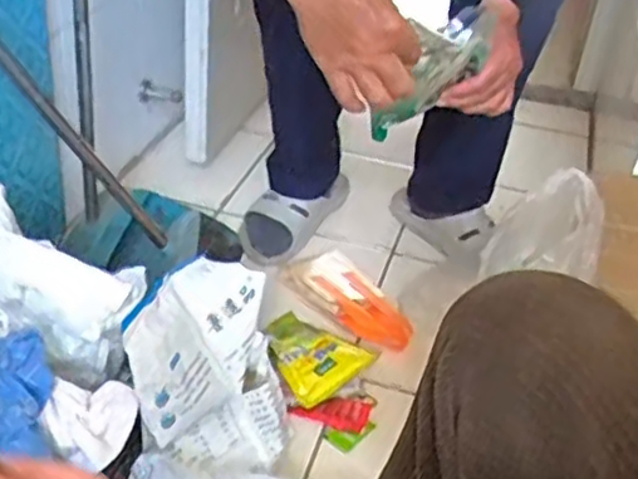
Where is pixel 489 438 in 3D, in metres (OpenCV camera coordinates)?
(0.092, 0.108, 0.448)

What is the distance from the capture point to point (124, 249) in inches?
48.09

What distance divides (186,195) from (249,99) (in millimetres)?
223

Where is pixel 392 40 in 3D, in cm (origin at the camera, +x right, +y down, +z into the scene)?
(6.3, -17.1, 70.5)

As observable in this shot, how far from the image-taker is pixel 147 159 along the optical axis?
1.536 metres

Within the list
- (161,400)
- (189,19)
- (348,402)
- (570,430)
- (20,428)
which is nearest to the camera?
(570,430)

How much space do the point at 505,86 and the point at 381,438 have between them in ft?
1.471

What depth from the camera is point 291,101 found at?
122.1 cm

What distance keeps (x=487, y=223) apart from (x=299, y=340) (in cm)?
41.6

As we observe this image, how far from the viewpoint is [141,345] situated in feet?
2.525

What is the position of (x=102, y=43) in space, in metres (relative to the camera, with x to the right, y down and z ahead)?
(-0.377, -0.341, 1.411)

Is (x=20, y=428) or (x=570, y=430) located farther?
(x=20, y=428)

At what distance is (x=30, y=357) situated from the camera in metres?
0.755

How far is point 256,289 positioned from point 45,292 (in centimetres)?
22.5

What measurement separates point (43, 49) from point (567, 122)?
3.690 ft

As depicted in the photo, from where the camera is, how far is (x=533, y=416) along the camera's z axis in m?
0.433

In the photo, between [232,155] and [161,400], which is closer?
[161,400]

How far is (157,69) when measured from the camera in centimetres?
142.7

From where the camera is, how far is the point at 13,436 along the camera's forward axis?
2.284 feet

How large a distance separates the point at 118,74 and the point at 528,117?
874 millimetres

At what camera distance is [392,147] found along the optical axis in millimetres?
1527

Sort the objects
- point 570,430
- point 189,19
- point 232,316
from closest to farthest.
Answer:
point 570,430 < point 232,316 < point 189,19

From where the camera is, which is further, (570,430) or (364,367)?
(364,367)
